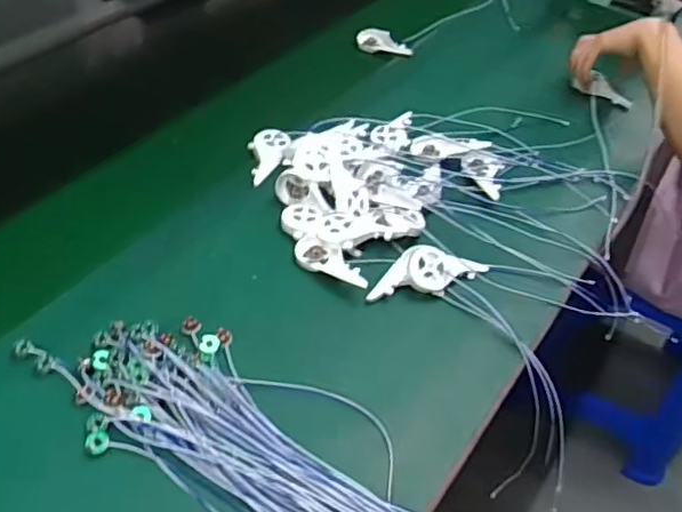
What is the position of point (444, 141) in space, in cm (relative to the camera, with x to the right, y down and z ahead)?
(13.1, -14.5, 81.7)

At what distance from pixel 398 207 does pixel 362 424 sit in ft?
0.83

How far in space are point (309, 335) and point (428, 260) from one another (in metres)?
0.14

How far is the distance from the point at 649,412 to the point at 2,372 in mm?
1223

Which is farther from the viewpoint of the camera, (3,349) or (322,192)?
(322,192)

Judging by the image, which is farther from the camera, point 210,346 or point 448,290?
point 448,290

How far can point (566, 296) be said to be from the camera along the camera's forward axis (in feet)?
2.22

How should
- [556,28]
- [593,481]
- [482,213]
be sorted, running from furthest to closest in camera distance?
[593,481] > [556,28] > [482,213]

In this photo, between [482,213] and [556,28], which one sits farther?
[556,28]

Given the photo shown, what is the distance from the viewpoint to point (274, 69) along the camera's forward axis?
3.171 ft

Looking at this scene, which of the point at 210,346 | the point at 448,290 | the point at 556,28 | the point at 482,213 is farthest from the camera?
the point at 556,28

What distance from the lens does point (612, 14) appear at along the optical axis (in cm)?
105.3

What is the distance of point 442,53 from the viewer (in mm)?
988

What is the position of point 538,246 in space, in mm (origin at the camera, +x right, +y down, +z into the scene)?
(221, -11, 727)

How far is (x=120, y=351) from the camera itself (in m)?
0.55

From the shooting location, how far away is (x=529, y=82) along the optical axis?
92.9 centimetres

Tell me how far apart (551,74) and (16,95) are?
1.03 m

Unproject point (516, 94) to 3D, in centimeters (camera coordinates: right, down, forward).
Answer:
(24.6, -22.6, 90.8)

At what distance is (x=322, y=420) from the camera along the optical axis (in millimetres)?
566

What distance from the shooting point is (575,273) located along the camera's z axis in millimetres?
715

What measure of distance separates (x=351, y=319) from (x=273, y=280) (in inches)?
3.47

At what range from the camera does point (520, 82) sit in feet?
3.04

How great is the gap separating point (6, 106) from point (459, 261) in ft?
3.47
